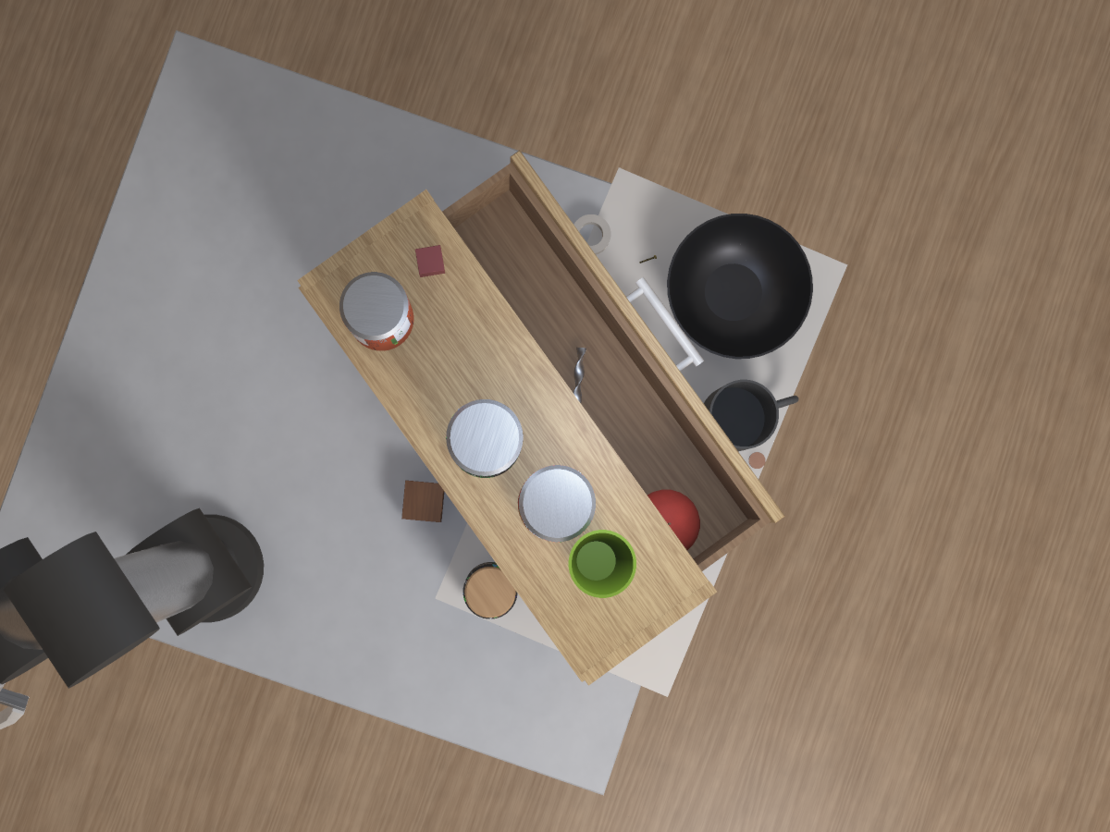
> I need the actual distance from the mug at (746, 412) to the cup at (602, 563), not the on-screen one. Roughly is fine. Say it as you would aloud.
sixty-five centimetres
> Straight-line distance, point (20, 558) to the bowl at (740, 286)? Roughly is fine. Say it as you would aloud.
one hundred two centimetres
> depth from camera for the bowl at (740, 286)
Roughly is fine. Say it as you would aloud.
two hundred forty-six centimetres
